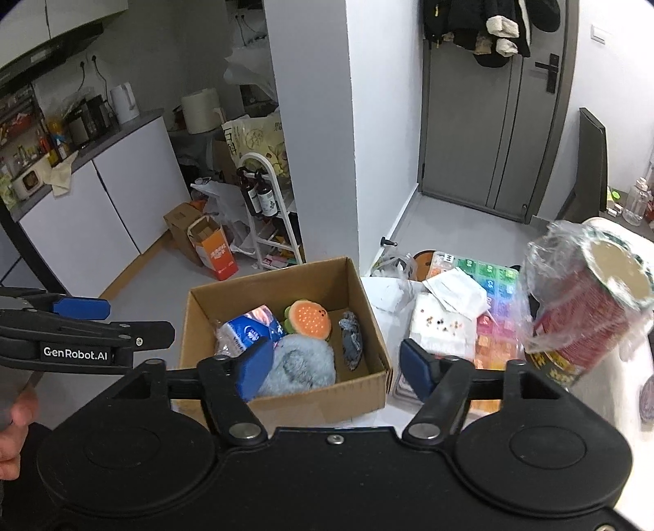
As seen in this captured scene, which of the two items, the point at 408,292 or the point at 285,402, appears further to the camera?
the point at 408,292

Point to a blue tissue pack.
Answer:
[249,331]

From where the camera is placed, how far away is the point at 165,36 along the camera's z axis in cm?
142.0

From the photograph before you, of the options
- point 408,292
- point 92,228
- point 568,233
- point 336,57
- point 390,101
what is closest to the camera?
point 568,233

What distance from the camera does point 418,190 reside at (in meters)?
1.872

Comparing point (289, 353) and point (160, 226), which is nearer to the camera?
point (289, 353)

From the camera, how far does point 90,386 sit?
1.051 meters

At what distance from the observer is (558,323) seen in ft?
0.698

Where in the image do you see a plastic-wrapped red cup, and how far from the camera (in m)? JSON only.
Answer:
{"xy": [585, 302], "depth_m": 0.190}

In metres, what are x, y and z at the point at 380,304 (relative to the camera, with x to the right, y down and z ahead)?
(0.065, 0.050, 0.435)

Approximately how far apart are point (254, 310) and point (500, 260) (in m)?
1.457

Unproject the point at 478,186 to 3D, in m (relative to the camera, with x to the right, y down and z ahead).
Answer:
(0.864, -0.509, 1.657)

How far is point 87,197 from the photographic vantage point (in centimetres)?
110.2

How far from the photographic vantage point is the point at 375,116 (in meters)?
0.928

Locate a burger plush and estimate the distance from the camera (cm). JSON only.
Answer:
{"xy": [311, 319], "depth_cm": 36.3}

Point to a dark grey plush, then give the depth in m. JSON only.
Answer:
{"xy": [352, 339], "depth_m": 0.333}

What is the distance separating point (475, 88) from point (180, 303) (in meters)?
1.872

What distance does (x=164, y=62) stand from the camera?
5.020ft

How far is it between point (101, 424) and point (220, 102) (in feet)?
7.058

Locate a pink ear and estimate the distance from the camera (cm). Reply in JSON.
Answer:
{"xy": [303, 368], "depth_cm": 29.1}

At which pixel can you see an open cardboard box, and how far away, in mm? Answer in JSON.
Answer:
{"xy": [286, 282], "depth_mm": 362}

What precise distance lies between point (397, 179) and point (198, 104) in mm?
1215

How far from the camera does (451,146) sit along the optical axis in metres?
1.583
